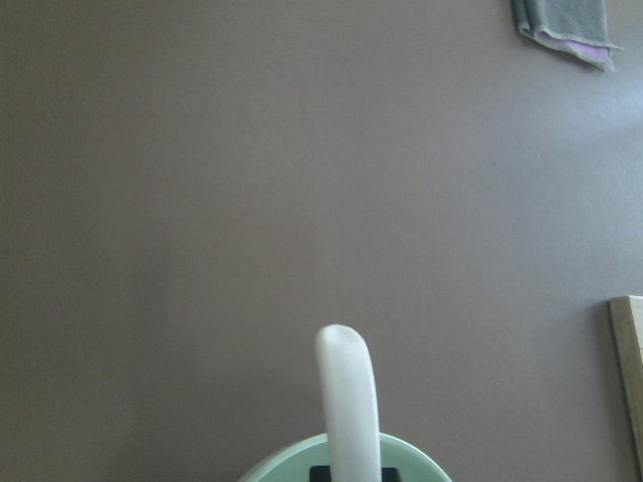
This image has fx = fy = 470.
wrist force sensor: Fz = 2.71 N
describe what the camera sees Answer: A dark brownish-grey surface with a pale green round item and a white rounded-tip piece at the bottom, a folded grey cloth with some purple at the top right, and part of a light wooden piece at the right edge.
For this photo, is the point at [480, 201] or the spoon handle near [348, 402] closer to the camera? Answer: the spoon handle near [348, 402]
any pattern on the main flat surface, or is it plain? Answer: Plain, no obvious pattern
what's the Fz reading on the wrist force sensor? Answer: The wrist force sensor reads Fz at 2.71 N.
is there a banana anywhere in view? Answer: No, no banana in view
